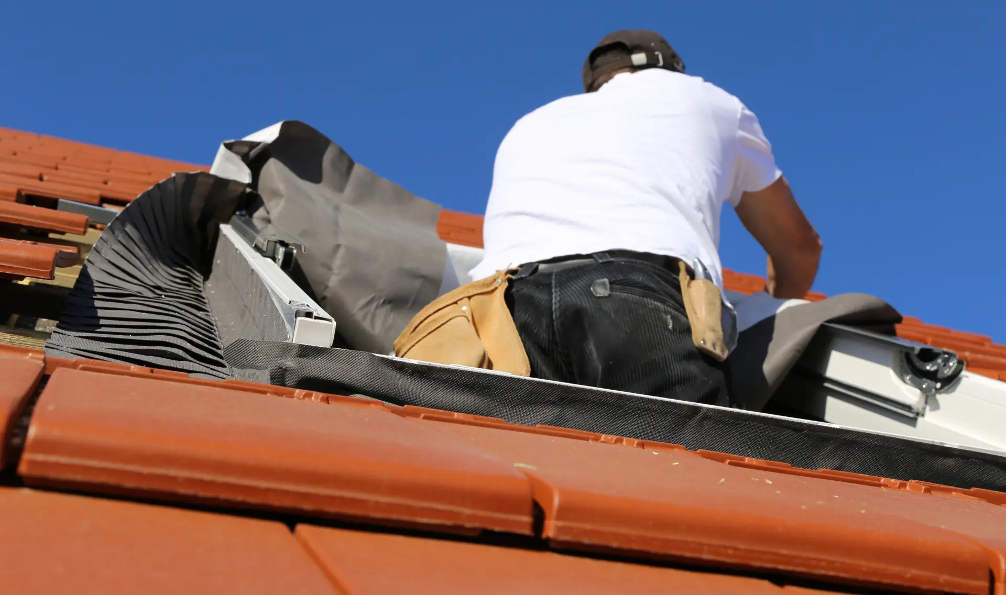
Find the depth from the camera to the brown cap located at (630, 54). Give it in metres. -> About 2.356 metres.
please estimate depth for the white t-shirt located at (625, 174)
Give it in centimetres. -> About 213.2 centimetres.
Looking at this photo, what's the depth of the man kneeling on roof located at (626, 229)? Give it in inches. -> About 81.3 inches.
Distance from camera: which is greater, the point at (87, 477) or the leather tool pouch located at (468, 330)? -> The leather tool pouch located at (468, 330).
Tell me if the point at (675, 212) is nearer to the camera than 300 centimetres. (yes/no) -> Yes.
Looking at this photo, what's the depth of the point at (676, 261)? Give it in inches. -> About 80.8 inches.
